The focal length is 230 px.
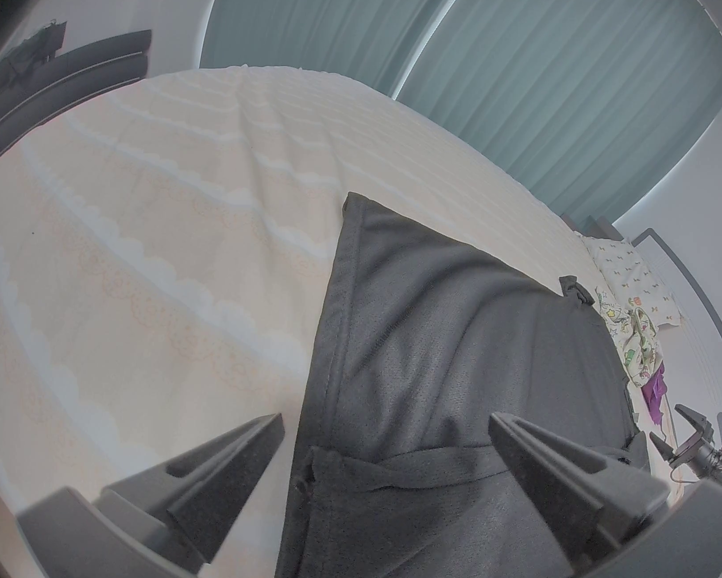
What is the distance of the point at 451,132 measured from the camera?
3.964ft

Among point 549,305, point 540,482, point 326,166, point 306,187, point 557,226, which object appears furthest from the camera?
point 557,226

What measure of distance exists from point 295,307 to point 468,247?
184 millimetres

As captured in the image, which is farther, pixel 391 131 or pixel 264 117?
pixel 391 131

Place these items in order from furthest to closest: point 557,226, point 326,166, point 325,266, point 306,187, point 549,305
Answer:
point 557,226
point 549,305
point 326,166
point 306,187
point 325,266

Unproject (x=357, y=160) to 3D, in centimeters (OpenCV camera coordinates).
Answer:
(-0.7, -16.3, 27.3)

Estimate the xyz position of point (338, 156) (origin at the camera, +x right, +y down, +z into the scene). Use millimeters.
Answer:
(-29, -161, 260)

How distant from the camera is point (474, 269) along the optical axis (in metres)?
0.209

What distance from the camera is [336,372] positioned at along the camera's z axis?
10.4 centimetres

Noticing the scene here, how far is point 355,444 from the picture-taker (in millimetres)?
85

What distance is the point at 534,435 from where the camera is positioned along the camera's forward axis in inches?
2.27

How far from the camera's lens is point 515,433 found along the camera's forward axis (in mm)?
63

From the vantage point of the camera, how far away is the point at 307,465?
76 mm

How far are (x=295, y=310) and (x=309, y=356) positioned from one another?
0.089 ft

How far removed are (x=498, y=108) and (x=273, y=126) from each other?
4.793ft

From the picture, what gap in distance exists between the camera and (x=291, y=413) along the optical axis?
9.3 centimetres

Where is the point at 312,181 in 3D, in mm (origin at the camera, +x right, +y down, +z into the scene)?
(-46, -99, 203)

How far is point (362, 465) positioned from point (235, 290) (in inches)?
4.17

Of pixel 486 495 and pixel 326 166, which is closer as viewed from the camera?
pixel 486 495

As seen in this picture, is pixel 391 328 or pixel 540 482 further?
pixel 391 328

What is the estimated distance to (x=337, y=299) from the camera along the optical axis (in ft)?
0.420

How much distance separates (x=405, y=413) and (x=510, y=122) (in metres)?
1.662
